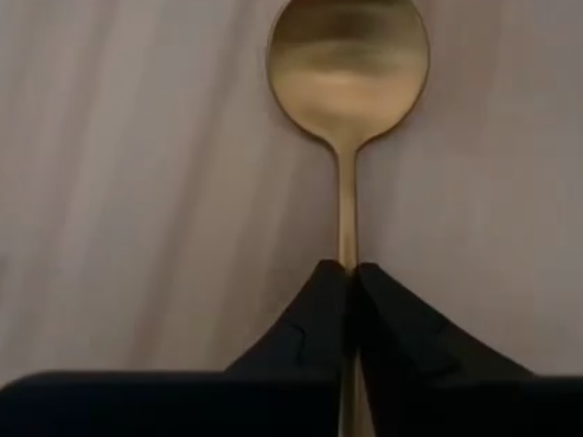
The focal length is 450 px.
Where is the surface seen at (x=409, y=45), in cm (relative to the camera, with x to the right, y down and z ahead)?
(3.0, -4.4, 11.1)

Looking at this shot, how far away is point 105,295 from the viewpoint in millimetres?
109

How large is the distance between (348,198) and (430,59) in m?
0.043

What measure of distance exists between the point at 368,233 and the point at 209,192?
0.040 meters

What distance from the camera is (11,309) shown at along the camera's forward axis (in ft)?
0.357

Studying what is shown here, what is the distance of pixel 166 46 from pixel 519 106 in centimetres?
9.2

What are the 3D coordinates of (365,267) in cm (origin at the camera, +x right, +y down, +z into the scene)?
(1.7, 1.1, 10.0)

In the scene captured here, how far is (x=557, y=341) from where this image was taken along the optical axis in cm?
10.4

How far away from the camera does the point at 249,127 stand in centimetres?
11.3

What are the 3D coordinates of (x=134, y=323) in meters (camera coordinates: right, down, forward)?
(-0.037, 0.025, 0.108)

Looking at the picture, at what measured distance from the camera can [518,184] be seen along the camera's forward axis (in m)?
0.109

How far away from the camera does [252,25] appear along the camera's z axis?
11.6 centimetres

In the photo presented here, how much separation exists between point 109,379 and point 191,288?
0.073 metres

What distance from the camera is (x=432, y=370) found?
0.195 ft

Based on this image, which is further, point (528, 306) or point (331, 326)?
point (528, 306)

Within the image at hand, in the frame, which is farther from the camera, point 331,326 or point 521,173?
point 521,173

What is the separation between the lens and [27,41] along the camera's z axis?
11.8cm

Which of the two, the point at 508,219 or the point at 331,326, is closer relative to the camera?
the point at 331,326

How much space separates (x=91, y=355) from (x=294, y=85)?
3.17 inches

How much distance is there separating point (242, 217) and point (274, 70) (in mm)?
38

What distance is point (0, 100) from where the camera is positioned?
0.116 m
